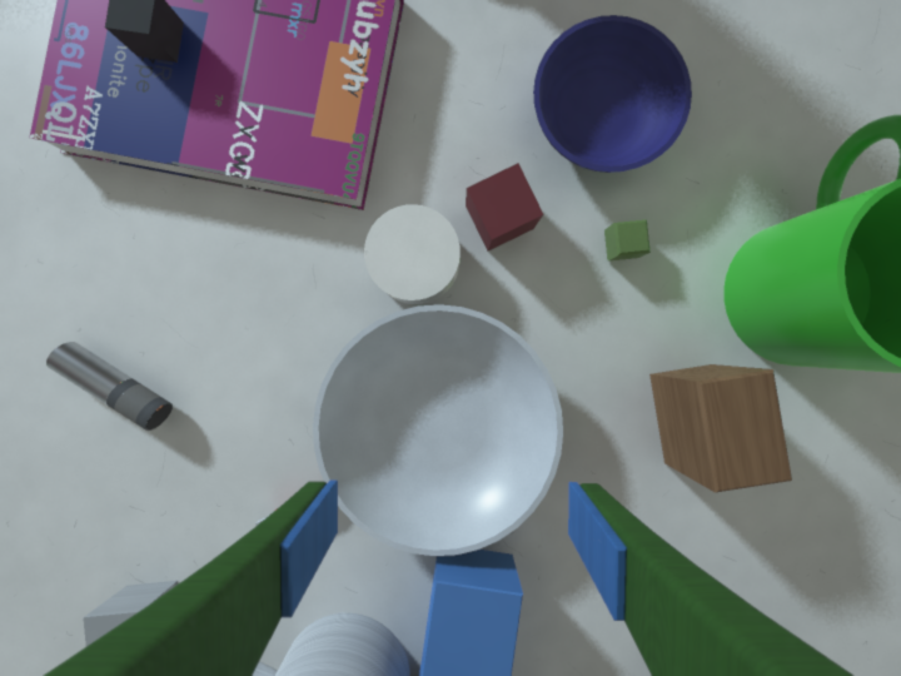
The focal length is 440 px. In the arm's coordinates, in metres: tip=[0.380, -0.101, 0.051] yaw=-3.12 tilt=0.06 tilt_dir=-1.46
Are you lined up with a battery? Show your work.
Battery: at (109, 384)
Going straight down, the gripper lands at: (454, 426)
Offset right in the picture ≈ -0.187 m
Offset up in the picture ≈ 0.023 m
Picture right, in the arm's axes = (cos(yaw), sin(yaw)) = (cos(-3.12), sin(-3.12)) = (-1.000, -0.022)
Picture up, in the arm's axes = (-sin(yaw), cos(yaw)) = (0.022, -1.000)
Move = offset right × picture right + offset up × picture up = -0.187 × (-1.000, -0.022) + 0.023 × (0.022, -1.000) = (0.188, -0.019) m
Goal = tip + move = (0.380, -0.101) + (0.188, -0.019) = (0.568, -0.120) m
Distance to move = √(0.188² + (-0.019)²) = 0.189 m
Lined up (within 0.02 m)? 0.189 ≥ 0.02, so no
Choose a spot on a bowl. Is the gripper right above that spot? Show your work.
Bowl: at (438, 430)
Going straight down, the gripper lands at: (454, 426)
Offset right in the picture ≈ -0.009 m
Offset up in the picture ≈ -0.003 m
Picture right, in the arm's axes = (cos(yaw), sin(yaw)) = (cos(-3.12), sin(-3.12)) = (-1.000, -0.022)
Picture up, in the arm's axes = (-sin(yaw), cos(yaw)) = (0.022, -1.000)
Move = offset right × picture right + offset up × picture up = -0.009 × (-1.000, -0.022) + (-0.003) × (0.022, -1.000) = (0.009, 0.003) m
Goal = tip + move = (0.380, -0.101) + (0.009, 0.003) = (0.389, -0.098) m
Distance to move = √(0.009² + 0.003²) = 0.009 m
Lined up (within 0.02 m)? 0.009 < 0.02, so yes
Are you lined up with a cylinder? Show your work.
Cylinder: at (412, 254)
Going straight down, the gripper lands at: (454, 426)
Offset right in the picture ≈ -0.023 m
Offset up in the picture ≈ 0.093 m
Picture right, in the arm's axes = (cos(yaw), sin(yaw)) = (cos(-3.12), sin(-3.12)) = (-1.000, -0.022)
Picture up, in the arm's axes = (-sin(yaw), cos(yaw)) = (0.022, -1.000)
Move = offset right × picture right + offset up × picture up = -0.023 × (-1.000, -0.022) + 0.093 × (0.022, -1.000) = (0.025, -0.092) m
Goal = tip + move = (0.380, -0.101) + (0.025, -0.092) = (0.405, -0.193) m
Distance to move = √(0.025² + (-0.092)²) = 0.095 m
Lined up (within 0.02 m)? 0.095 ≥ 0.02, so no
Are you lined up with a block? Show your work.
Block: at (472, 615)
Going straight down, the gripper lands at: (454, 426)
Offset right in the picture ≈ 0.009 m
Offset up in the picture ≈ -0.083 m
Picture right, in the arm's axes = (cos(yaw), sin(yaw)) = (cos(-3.12), sin(-3.12)) = (-1.000, -0.022)
Picture up, in the arm's axes = (-sin(yaw), cos(yaw)) = (0.022, -1.000)
Move = offset right × picture right + offset up × picture up = 0.009 × (-1.000, -0.022) + (-0.083) × (0.022, -1.000) = (-0.011, 0.083) m
Goal = tip + move = (0.380, -0.101) + (-0.011, 0.083) = (0.369, -0.018) m
Distance to move = √((-0.011)² + 0.083²) = 0.084 m
Lined up (within 0.02 m)? 0.084 ≥ 0.02, so no
